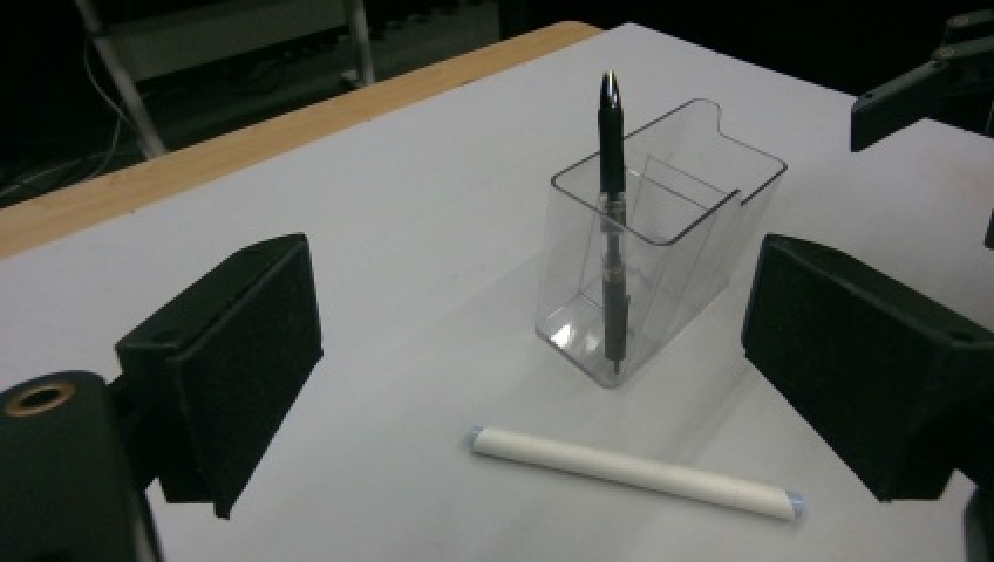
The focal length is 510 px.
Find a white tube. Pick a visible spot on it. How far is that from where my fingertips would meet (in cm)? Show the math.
Where the fingertips would meet: at (542, 290), depth ≈ 11.2 cm
White tube: at (739, 495), depth ≈ 22.3 cm
Ahead = object depth - fingertip depth = 22.3 - 11.2 = 11.1 cm
Right of the fingertips ≈ 9.7 cm
Down from the fingertips ≈ 9.2 cm
Total distance = √(ahead² + right² + down²) = √(11.1² + 9.7² + 9.2²) = 17.4 cm
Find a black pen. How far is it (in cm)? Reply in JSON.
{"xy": [608, 115], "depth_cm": 23.0}
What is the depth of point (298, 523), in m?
0.221
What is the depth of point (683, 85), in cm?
53.2
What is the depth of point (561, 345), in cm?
28.0
